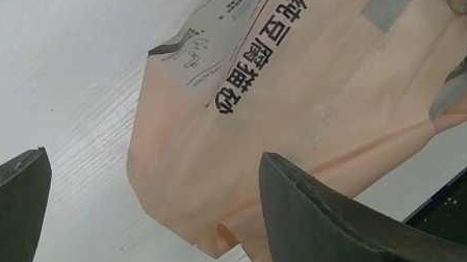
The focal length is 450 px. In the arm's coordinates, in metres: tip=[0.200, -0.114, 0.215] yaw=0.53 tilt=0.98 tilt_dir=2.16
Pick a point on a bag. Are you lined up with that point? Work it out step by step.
Bag: pixel (305, 76)
Spot straight below the gripper: (170, 155)
Error right in the image ≈ 0.060 m
Error up in the image ≈ 0.035 m
Image right, in the arm's axes = (cos(yaw), sin(yaw)) = (cos(0.53), sin(0.53)) = (0.863, 0.506)
Image up, in the arm's axes = (-sin(yaw), cos(yaw)) = (-0.506, 0.863)
Move = error right · image right + error up · image up = 0.060 · (0.863, 0.506) + 0.035 · (-0.506, 0.863) = (0.034, 0.061) m
Goal = tip + move = (0.200, -0.114) + (0.034, 0.061) = (0.234, -0.053) m
Length of the move = √(0.034² + 0.061²) = 0.070 m
Lined up (within 0.02 m)? 0.070 ≥ 0.02, so no
